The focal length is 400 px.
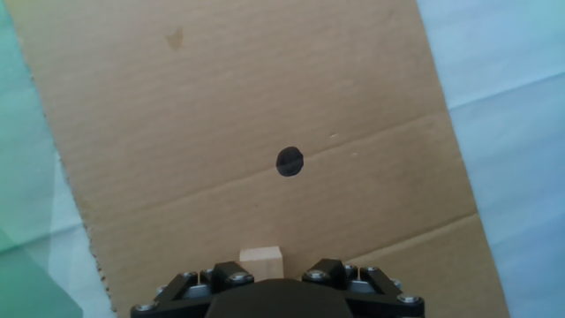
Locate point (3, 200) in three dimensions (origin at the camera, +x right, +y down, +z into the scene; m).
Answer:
(-0.198, 0.032, 0.282)

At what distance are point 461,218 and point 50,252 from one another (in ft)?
1.016

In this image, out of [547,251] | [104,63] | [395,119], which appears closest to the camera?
[104,63]

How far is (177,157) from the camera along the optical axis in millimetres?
291

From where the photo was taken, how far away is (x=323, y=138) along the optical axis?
0.996 feet

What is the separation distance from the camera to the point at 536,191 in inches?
13.01

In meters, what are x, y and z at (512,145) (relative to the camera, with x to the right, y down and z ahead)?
(0.186, -0.008, 0.327)

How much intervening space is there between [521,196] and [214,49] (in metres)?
0.272

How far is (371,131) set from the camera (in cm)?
30.8

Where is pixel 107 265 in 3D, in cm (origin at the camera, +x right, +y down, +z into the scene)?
(-12.8, 7.9, 28.8)

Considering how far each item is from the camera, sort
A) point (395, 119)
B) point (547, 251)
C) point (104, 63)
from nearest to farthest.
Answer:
point (104, 63)
point (395, 119)
point (547, 251)

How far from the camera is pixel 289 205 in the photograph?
0.987ft

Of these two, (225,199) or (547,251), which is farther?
(547,251)

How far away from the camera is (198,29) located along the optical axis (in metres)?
0.291

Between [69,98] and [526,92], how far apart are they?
0.353m

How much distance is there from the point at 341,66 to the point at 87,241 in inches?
8.91

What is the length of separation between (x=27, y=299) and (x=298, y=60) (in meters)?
0.262

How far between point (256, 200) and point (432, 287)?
0.155 m

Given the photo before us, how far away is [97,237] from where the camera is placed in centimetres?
28.7

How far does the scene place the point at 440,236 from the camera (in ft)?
1.037

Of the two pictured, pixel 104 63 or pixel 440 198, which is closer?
pixel 104 63

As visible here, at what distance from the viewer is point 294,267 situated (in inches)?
11.86

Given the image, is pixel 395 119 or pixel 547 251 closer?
pixel 395 119
